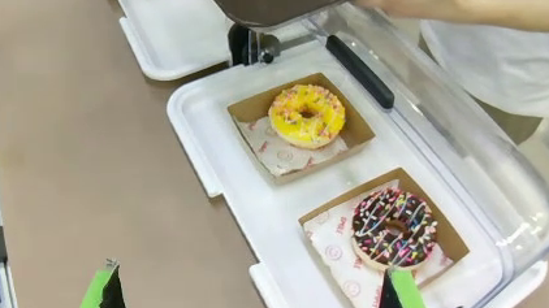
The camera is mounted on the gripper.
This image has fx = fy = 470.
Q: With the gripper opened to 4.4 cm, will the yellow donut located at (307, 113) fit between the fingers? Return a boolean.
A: false
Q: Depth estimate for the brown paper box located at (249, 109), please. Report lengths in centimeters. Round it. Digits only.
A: 61
